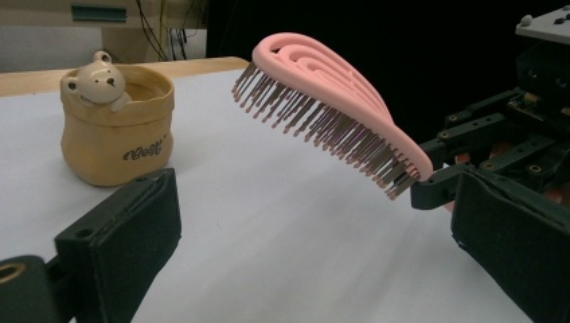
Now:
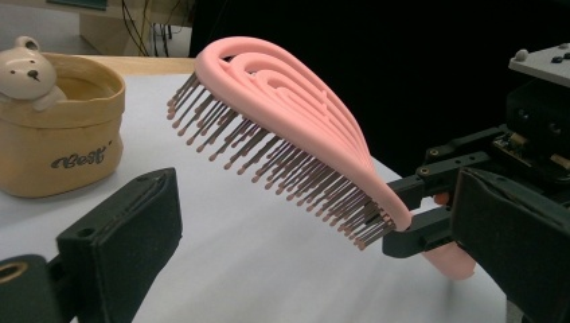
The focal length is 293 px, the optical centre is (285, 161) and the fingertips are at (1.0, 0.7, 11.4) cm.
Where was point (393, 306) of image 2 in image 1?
[424, 264]
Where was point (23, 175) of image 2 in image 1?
[103, 167]
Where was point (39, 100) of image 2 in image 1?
[114, 102]
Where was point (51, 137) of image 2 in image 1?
[123, 134]
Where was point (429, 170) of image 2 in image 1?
[449, 133]
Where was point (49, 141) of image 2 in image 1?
[121, 137]
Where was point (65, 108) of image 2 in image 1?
[132, 108]
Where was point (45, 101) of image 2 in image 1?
[118, 103]
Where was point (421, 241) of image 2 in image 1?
[445, 192]
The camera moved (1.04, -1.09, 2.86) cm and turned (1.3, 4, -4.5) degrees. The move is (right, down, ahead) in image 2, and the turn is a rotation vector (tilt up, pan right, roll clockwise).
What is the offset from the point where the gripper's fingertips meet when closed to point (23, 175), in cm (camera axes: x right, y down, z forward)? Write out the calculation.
In image 1: (103, 167)
Lens distortion: small
With the camera's turn undone = (103, 167) rotated by (-1.3, -4, 4.5) degrees = (73, 158)
Disparity in x = 73 − 23 = 50 px
Pixels from centre = 73 − 285 = -212 px
Depth = (focal length × move right − pixels from centre × move ahead) / disparity = (293 × 1.04 − (-212) × 2.86) / 50 = (304.72 − (-606.32)) / 50 = 911.04 / 50 = 18.2 cm
Right of the camera ≈ -16.5 cm
Down from the camera ≈ 0.9 cm
From the fingertips = (right, down, depth) − fingertips = (-16.5, 0.9, 18.2) − (1.0, 0.7, 11.4) = (-17.5, 0.2, 6.8) cm
Would the fingertips close on that exact spot? no
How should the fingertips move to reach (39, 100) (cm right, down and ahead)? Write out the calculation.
In image 1: (114, 102)
Lens distortion: small
With the camera's turn undone = (114, 102) rotated by (-1.3, -4, 4.5) degrees = (92, 92)
Disparity in x = 92 − 39 = 53 px
Pixels from centre = 92 − 285 = -193 px
Depth = (focal length × move right − pixels from centre × move ahead) / disparity = (293 × 1.04 − (-193) × 2.86) / 53 = (304.72 − (-551.98)) / 53 = 856.7 / 53 = 16.2 cm
Right of the camera ≈ -13.8 cm
Down from the camera ≈ -3.4 cm
From the fingertips = (right, down, depth) − fingertips = (-13.8, -3.4, 16.2) − (1.0, 0.7, 11.4) = (-14.8, -4.1, 4.8) cm
Would the fingertips close on that exact spot? no
